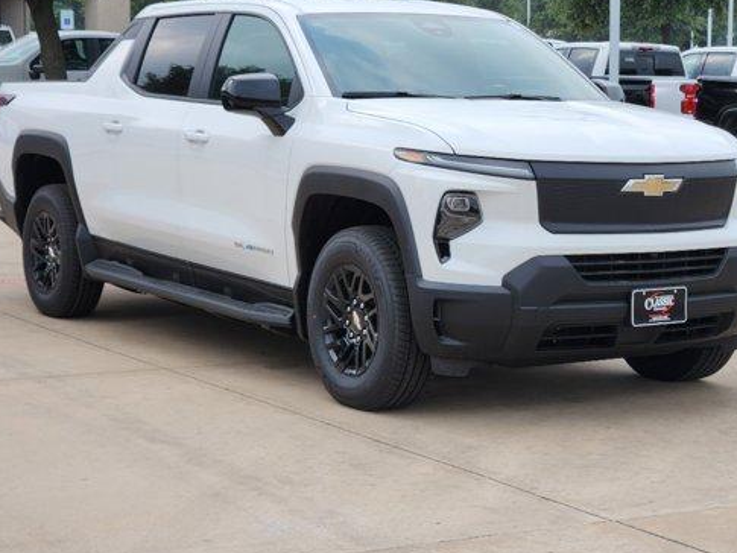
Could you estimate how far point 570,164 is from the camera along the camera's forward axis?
674 cm

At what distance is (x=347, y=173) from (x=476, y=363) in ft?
3.28

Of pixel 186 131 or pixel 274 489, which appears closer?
pixel 274 489

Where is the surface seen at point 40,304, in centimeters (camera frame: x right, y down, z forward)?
(-195, 17, 973)

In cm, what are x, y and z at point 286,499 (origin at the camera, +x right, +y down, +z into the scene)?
(-29, 78, 574)

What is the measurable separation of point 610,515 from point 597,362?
10.1ft

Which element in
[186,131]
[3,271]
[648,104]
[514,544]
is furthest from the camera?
[648,104]

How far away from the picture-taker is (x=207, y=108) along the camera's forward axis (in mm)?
8262

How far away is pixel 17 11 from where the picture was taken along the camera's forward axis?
6087 cm

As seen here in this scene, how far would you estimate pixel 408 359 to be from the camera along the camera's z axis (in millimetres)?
6924

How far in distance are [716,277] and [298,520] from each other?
2498 millimetres

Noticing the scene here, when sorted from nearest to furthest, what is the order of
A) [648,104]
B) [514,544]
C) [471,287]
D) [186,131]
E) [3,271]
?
[514,544]
[471,287]
[186,131]
[3,271]
[648,104]

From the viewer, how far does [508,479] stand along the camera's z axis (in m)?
6.07

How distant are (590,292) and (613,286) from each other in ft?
0.36

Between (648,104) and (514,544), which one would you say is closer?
(514,544)

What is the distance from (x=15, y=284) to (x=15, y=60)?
44.5ft

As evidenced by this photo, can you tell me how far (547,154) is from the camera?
22.0 ft

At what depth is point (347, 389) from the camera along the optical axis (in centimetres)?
717

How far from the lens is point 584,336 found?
22.5 feet

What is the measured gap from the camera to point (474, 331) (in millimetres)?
6676

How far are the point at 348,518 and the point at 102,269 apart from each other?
396 cm

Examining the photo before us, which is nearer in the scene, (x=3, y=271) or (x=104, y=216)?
(x=104, y=216)

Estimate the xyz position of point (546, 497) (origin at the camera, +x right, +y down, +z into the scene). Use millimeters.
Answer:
(632, 786, 5813)
